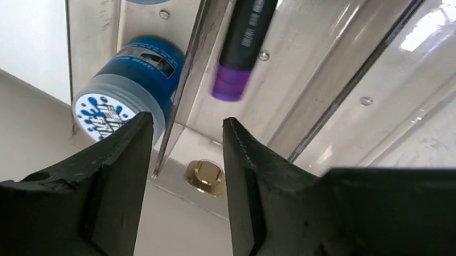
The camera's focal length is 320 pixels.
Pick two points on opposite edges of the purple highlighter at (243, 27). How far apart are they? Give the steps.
True size: about 2.4 cm
Opposite edges: (229, 23), (264, 35)
Size in the image = sqrt((264 - 229)^2 + (35 - 23)^2) = 37 px
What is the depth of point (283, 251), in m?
0.054
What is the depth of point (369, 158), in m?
0.251
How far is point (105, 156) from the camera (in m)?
0.092
